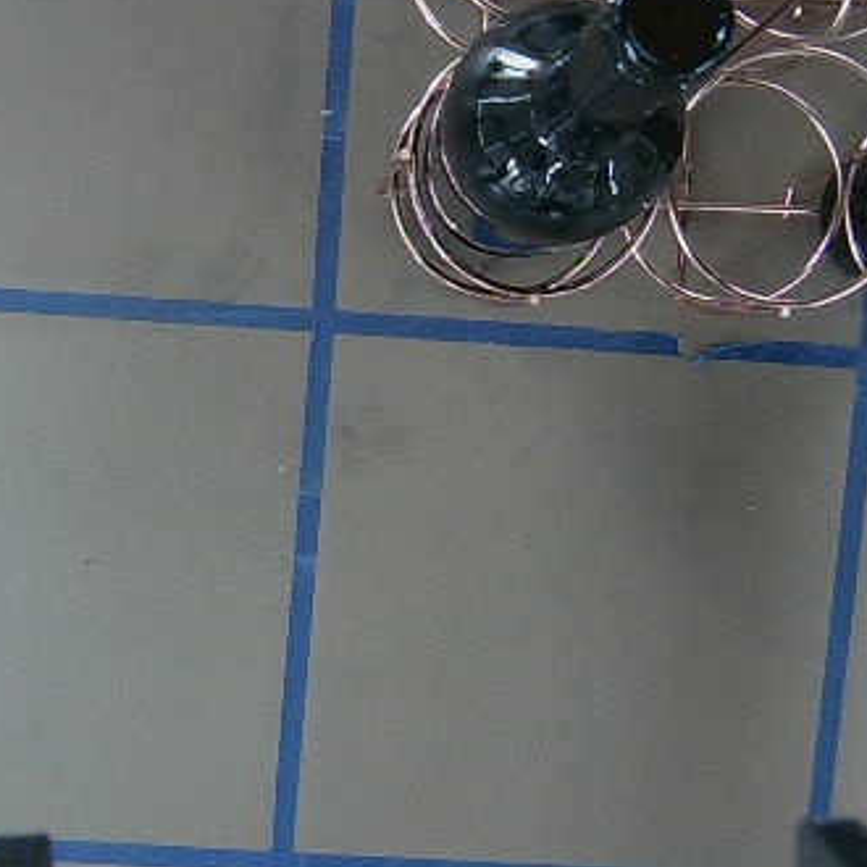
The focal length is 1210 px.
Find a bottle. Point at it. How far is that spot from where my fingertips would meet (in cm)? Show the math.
Where the fingertips would meet: pixel (418, 853), depth ≈ 16.0 cm
Bottle: pixel (563, 103), depth ≈ 32.7 cm
Ahead = object depth - fingertip depth = 32.7 - 16.0 = 16.7 cm
Right of the fingertips ≈ 5.0 cm
Down from the fingertips ≈ -13.9 cm
Total distance = √(ahead² + right² + down²) = √(16.7² + 5.0² + (-13.9)²) = 22.3 cm
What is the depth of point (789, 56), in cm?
51.4
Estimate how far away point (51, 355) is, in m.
0.51
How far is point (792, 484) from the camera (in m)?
0.53
